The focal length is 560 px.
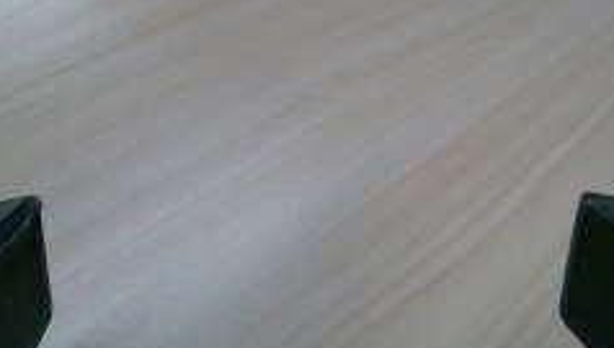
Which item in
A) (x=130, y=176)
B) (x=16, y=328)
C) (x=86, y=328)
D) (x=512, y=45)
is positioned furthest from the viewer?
(x=512, y=45)

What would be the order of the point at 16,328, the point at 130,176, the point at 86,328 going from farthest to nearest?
the point at 130,176 > the point at 86,328 > the point at 16,328

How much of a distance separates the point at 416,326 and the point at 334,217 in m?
0.035

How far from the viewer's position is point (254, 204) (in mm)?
150

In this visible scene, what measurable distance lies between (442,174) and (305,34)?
65mm

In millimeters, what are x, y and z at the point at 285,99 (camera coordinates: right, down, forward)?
(-7, -23, 172)

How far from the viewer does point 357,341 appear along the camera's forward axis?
0.450 ft

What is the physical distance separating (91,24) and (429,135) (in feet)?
0.364

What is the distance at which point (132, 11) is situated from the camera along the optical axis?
0.175 m

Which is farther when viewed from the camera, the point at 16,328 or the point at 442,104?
the point at 442,104

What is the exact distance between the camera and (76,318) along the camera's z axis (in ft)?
0.400

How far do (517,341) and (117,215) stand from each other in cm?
10.7

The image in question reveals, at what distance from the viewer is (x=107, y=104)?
0.154 metres

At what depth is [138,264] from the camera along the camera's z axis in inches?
5.21

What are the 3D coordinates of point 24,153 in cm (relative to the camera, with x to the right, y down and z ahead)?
(-7.4, -0.5, 14.0)

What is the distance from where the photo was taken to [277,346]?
13.1 cm

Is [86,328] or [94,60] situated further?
[94,60]

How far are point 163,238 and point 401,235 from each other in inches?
2.53

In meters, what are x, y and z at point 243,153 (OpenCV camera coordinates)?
(-0.018, -0.006, 0.158)

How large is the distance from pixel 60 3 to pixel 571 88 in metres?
0.177

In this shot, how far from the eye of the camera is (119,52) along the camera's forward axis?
0.542 feet

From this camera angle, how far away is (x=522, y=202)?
0.174 m

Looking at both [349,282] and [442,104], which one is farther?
[442,104]
